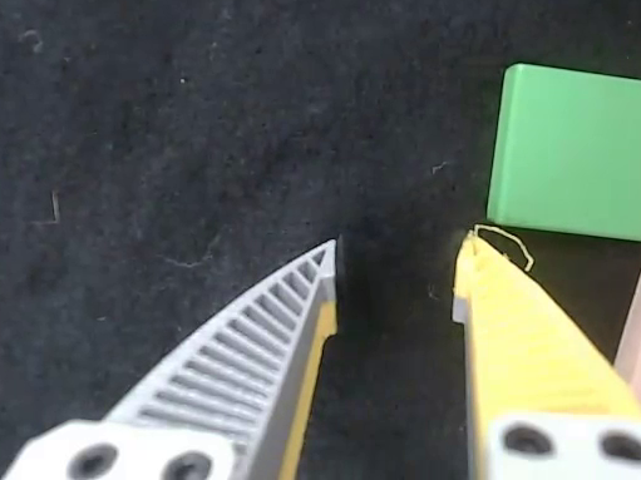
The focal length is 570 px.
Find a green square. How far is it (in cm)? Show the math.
Position in the image: (578, 134)
Edges: (567, 231), (588, 73)
Span in pixels = sqrt((588 - 567)^2 + (231 - 73)^2) = 159 px
Real span: about 3.4 cm
Distance = focal length * real span / span in pixels = 570 * 3.4 / 159 = 12.2 cm
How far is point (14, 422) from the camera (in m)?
0.13
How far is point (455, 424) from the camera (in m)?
0.13
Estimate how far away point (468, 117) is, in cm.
12.9
